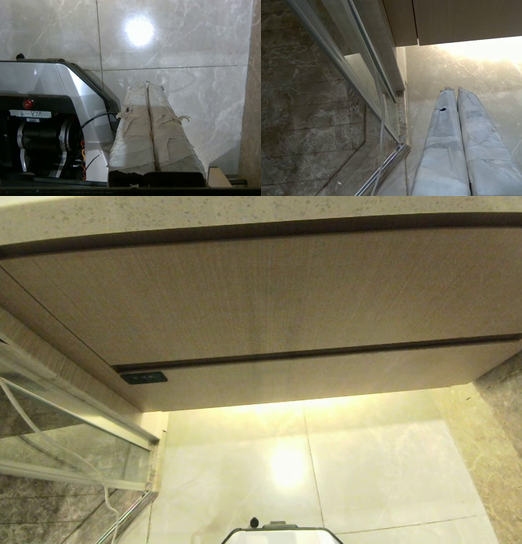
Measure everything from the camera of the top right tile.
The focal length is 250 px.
The point at (426, 70) or the point at (300, 183): which one is farther away from the camera? Reply in plain English.
The point at (426, 70) is further.
Find the distance between the point at (422, 136) and the camera. Give it in millimetres. Reply in plain English.
Somewhere near 757 millimeters.
Tell me: the point at (327, 117) or the point at (376, 36), which is nearer the camera? Reply in plain English.
The point at (376, 36) is closer.
Along the viewing direction, how far away is the point at (518, 66), in millimetres? Reply in plain English.
789 millimeters.
Is the point at (265, 157) more than 600 millimeters from where the picture was taken?
Yes.
Not the pixel distance, the real one: how far is the point at (300, 183) from the point at (327, 117), in millimetres? Reply in plain English.
approx 206 millimeters
In the actual world, the point at (518, 66) is how far from the point at (426, 70), in millimetres? Reply in plain English.
It comes to 318 millimeters.
Give the 3D distance separating the point at (265, 157) and the point at (422, 136). Give it in millimetres. Reply in plain English.
They're about 471 millimeters apart.
